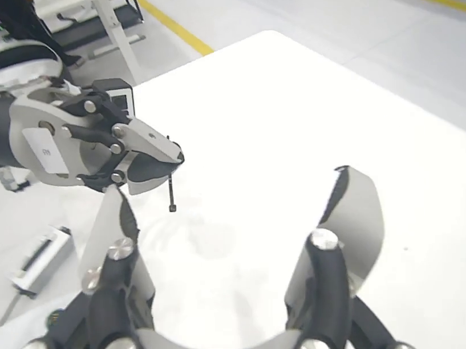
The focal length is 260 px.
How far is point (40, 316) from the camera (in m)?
0.628
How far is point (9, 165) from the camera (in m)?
0.203
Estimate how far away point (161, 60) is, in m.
1.806
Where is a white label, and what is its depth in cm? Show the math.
Location: (41, 142)
Opposite edges: (33, 128), (59, 173)
Apparent size = sqrt((59 - 33)^2 + (173 - 128)^2) = 52 px
Actual size: about 3.8 cm
Depth = focal length * actual size / apparent size = 260 * 3.8 / 52 = 19.0 cm
